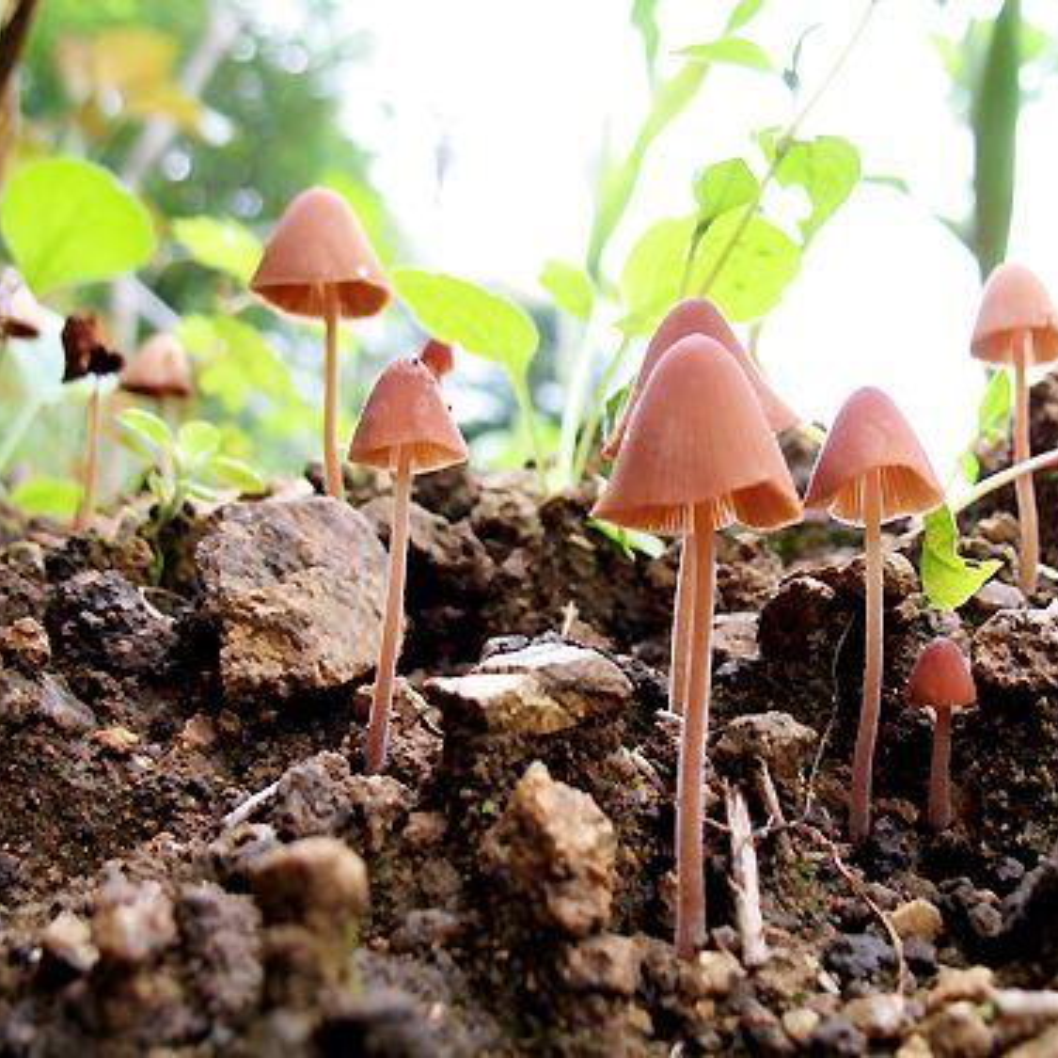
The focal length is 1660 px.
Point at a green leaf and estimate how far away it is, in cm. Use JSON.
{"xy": [71, 224], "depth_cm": 28.2}
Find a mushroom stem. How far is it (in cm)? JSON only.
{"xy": [692, 751], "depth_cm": 16.9}
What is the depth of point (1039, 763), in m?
0.190
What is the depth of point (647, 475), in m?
0.167
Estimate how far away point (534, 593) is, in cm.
24.1
